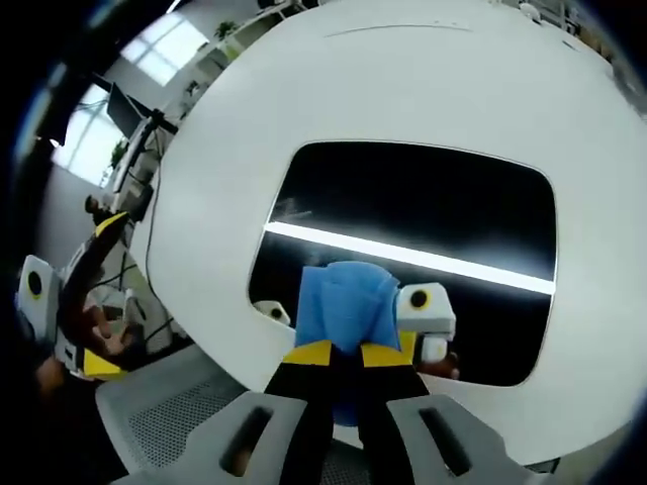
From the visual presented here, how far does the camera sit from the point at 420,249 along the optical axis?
0.13m

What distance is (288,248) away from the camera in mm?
166

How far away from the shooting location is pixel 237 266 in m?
0.19

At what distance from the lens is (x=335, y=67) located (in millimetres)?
224

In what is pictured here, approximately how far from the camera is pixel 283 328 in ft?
0.51

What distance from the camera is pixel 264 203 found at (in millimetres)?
195

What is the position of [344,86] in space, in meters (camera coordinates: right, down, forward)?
(0.010, -0.192, 0.202)

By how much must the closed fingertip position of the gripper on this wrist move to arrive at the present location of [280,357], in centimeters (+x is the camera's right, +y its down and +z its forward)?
(-5.6, 3.3, 2.3)

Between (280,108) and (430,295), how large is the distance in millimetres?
277

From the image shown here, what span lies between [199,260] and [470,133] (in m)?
0.31

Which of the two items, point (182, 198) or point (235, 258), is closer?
point (235, 258)

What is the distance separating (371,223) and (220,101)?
0.48m

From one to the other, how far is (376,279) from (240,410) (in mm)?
85

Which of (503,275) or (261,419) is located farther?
(503,275)

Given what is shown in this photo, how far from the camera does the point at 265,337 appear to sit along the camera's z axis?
0.16 metres

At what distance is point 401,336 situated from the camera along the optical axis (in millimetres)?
110

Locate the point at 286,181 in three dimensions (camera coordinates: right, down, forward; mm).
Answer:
(-45, -60, 184)

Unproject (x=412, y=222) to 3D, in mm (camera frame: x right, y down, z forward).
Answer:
(51, -16, 134)

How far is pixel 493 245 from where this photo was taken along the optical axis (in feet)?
0.36

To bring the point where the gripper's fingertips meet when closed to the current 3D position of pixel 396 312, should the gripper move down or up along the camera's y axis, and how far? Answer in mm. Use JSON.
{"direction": "up", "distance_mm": 19}

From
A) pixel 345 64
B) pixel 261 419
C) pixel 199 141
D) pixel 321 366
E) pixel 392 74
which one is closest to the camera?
pixel 261 419

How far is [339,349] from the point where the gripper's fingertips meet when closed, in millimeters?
30

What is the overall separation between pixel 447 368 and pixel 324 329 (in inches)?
3.19

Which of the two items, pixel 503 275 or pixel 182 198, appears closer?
pixel 503 275

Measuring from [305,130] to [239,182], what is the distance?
0.10 meters

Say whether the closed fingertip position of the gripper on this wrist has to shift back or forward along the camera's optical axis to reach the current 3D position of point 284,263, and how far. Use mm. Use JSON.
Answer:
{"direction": "forward", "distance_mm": 36}

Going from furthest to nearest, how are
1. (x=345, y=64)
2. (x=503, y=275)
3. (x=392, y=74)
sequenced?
1. (x=345, y=64)
2. (x=392, y=74)
3. (x=503, y=275)
